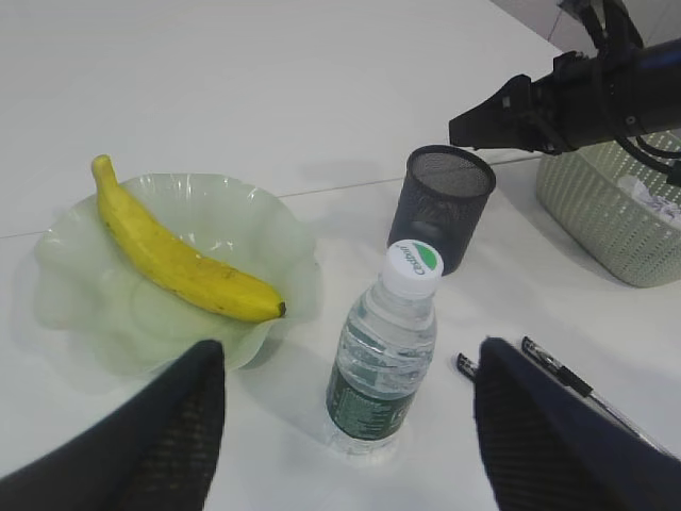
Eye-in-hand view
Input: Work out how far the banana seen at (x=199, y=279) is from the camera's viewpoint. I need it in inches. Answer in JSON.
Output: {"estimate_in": 16.9}
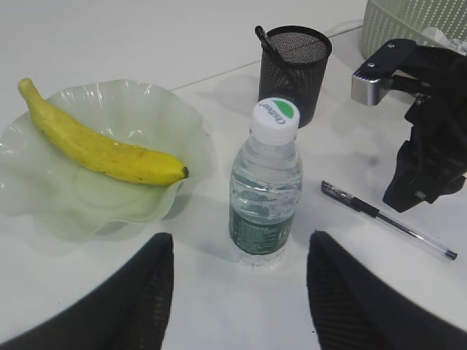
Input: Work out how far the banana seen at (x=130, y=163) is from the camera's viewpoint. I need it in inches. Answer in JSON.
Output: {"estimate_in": 15.1}
